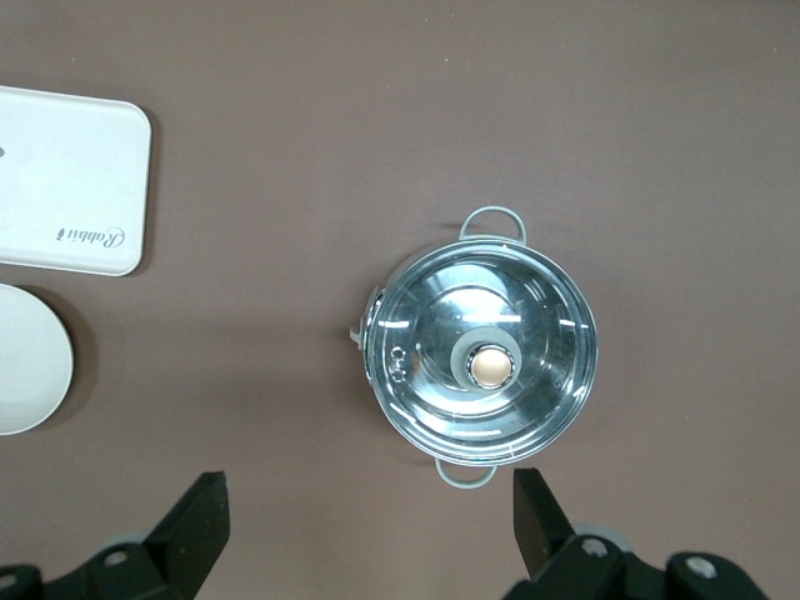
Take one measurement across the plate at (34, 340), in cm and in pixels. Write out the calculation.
Actual size ≈ 16.7 cm
Edges: (36, 298), (36, 425)
Apparent size = 425 - 298 = 127 px
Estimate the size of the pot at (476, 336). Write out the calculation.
Actual size ≈ 24.3 cm
Edges: (388, 419), (572, 281)
Apparent size = √((572 - 388)² + (419 - 281)²) = 230 px
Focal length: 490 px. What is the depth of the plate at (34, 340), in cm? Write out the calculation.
Depth = focal length × actual size / apparent size = 490 × 16.7 / 127 = 64.4 cm
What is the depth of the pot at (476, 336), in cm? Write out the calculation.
Depth = focal length × actual size / apparent size = 490 × 24.3 / 230 = 51.8 cm
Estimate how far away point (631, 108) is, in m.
0.61
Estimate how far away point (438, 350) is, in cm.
59.2
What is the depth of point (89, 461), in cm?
65.3
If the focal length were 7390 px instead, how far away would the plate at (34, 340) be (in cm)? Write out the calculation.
Depth = focal length × actual size / apparent size = 7390 × 16.7 / 127 = 971.8 cm
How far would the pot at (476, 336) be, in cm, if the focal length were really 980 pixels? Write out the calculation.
Depth = focal length × actual size / apparent size = 980 × 24.3 / 230 = 103.5 cm
